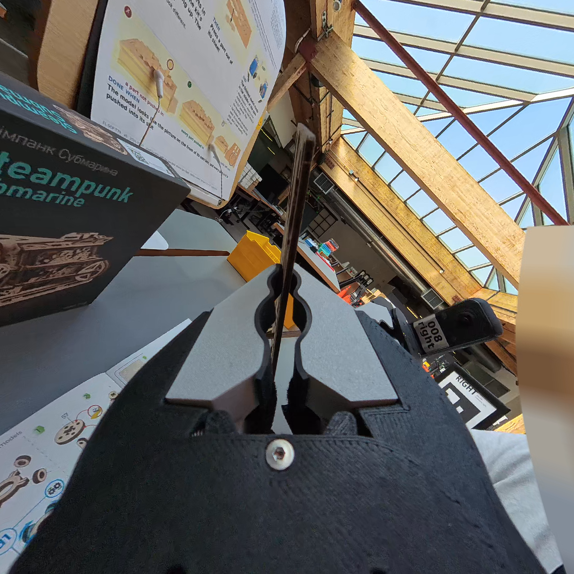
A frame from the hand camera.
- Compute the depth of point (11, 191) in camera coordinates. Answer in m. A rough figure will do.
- 0.12 m
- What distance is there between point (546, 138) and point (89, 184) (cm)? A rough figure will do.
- 755 cm
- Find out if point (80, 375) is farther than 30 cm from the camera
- no
